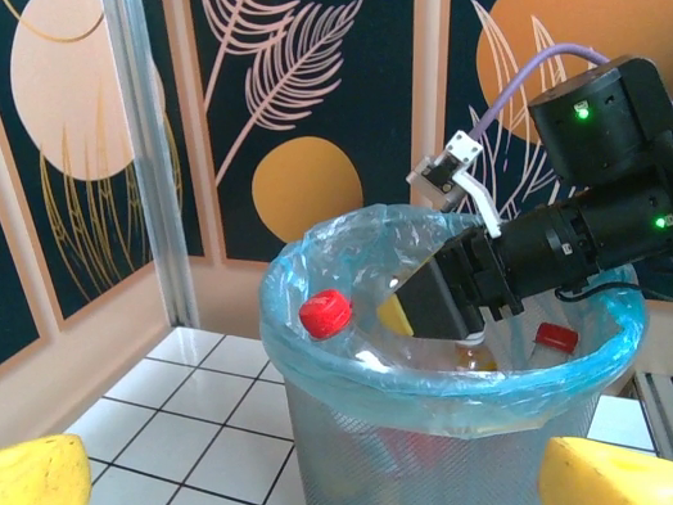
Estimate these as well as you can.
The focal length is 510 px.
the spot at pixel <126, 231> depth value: 78 centimetres.
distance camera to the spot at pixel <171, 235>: 84 centimetres.
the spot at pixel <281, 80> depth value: 71 centimetres.
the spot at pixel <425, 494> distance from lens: 33 centimetres.
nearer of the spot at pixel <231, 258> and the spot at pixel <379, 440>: The spot at pixel <379, 440>.
